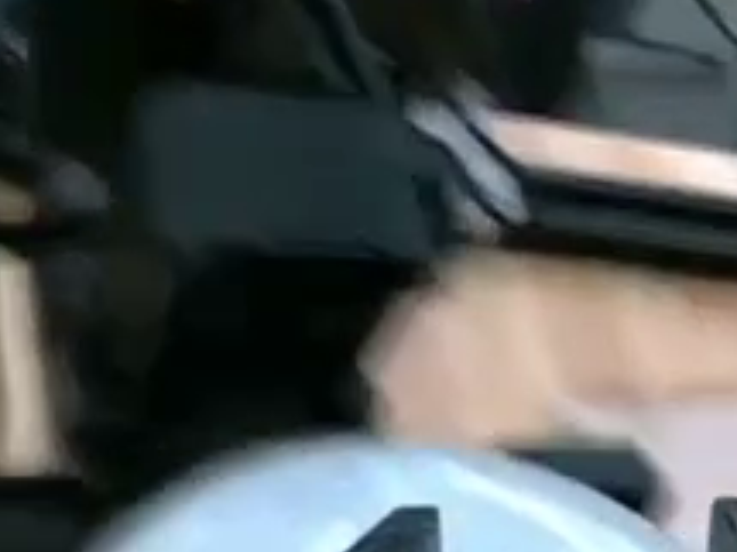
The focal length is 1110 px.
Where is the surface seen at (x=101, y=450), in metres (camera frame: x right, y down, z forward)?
(-0.047, 0.031, 0.200)

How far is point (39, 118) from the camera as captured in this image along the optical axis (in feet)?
0.763

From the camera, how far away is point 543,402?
1.510ft

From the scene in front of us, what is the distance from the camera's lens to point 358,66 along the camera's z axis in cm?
21.2

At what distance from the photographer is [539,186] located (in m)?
0.614

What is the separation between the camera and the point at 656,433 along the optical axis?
43.7 cm

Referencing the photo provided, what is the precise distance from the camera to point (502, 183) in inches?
23.47

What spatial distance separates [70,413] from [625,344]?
14.08 inches

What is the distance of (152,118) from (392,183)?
0.135ft

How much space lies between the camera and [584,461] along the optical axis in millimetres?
242

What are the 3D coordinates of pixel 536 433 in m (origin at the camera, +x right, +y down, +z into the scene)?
(0.069, 0.064, 0.441)

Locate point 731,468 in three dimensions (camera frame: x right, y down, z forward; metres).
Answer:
(0.144, 0.076, 0.422)

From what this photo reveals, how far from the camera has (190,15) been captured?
0.757ft

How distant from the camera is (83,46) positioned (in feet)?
0.759
